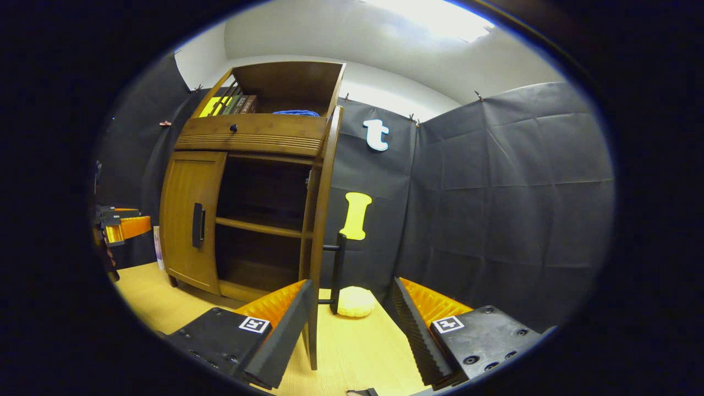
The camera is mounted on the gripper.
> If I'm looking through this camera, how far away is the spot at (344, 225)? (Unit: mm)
1066mm.
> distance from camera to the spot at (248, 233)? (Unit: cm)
67.7cm.
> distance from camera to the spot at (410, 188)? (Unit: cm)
115.0cm.
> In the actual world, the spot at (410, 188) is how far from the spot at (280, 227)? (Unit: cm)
92.3cm.
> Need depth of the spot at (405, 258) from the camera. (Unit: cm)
104.5cm.
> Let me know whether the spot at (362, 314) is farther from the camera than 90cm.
Nope.
